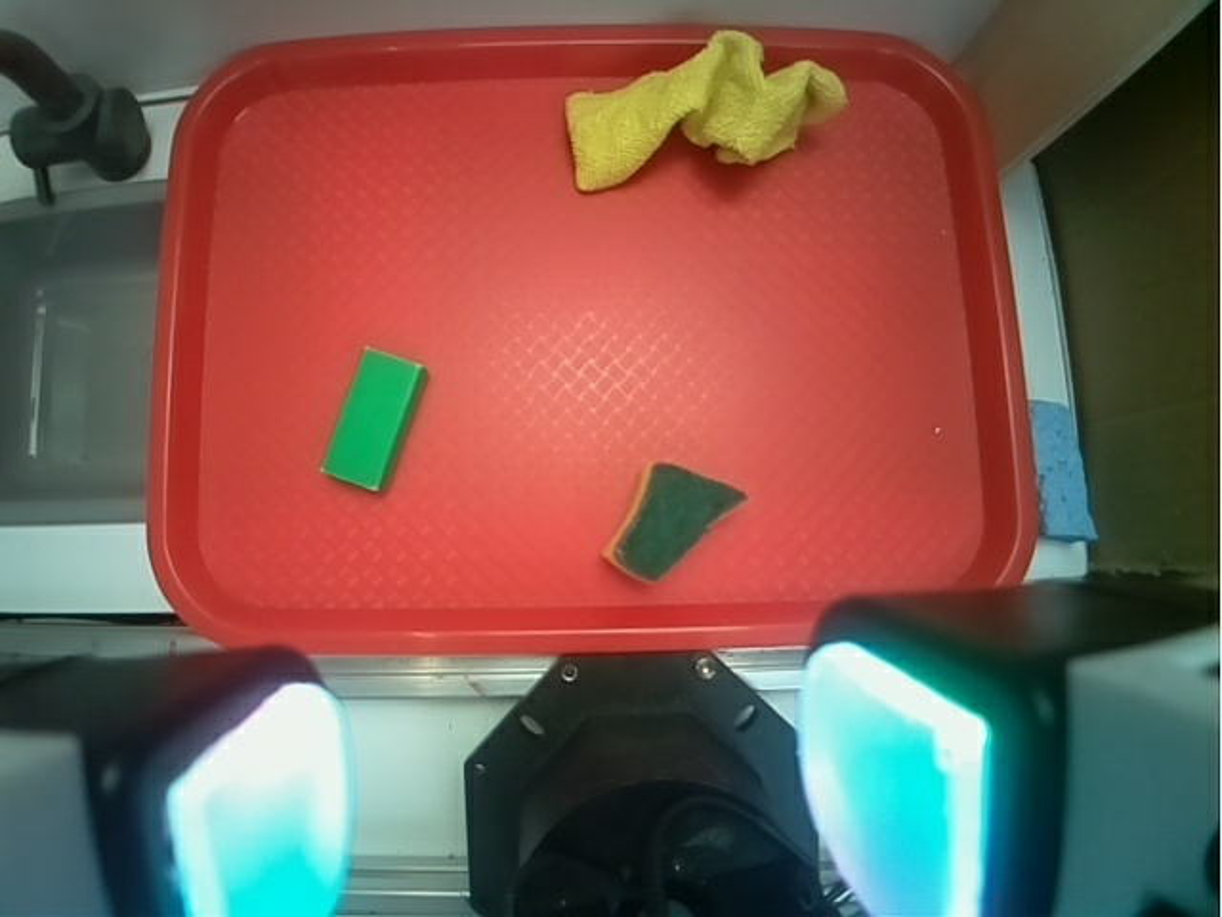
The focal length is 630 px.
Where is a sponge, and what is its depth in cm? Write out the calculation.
Location: (671, 520)
Opposite edges: (612, 565), (705, 477)
Size in pixels = sqrt((705 - 612)**2 + (565 - 477)**2) = 128 px
Actual size ~ 5.6 cm
Distance from the camera = focal length * actual size / size in pixels = 630 * 5.6 / 128 = 27.6 cm
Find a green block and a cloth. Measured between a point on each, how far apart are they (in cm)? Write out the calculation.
Green block: pixel (373, 417), depth ~ 28.8 cm
Cloth: pixel (703, 107), depth ~ 27.7 cm
Offset in the image plane ~ 20.5 cm
Depth offset = 28.8 - 27.7 = 1.1 cm
Straight-line distance = sqrt(offset in the image plane**2 + depth offset**2) = sqrt(20.5**2 + 1.1**2) = 20.5 cm
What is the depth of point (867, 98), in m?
0.320
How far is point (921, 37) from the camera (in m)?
0.315
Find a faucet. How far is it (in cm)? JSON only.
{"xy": [73, 130], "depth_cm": 28.1}
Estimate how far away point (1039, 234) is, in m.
0.324
